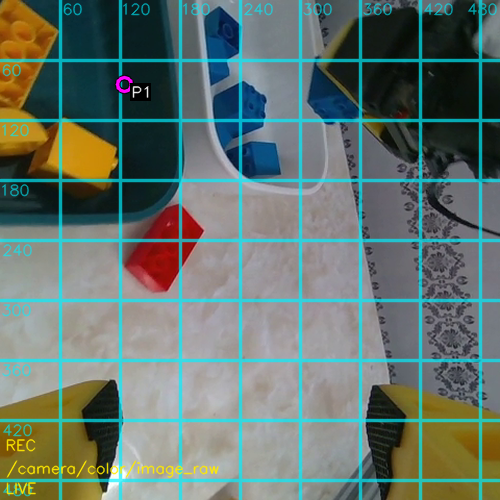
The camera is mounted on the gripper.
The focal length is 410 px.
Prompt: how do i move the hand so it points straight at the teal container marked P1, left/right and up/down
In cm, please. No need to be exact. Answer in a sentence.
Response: Relative to where the gripper currently aims, the teal container marked P1 lies 9 centimetres to the left and 5 centimetres up.

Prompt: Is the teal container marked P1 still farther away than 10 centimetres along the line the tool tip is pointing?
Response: yes

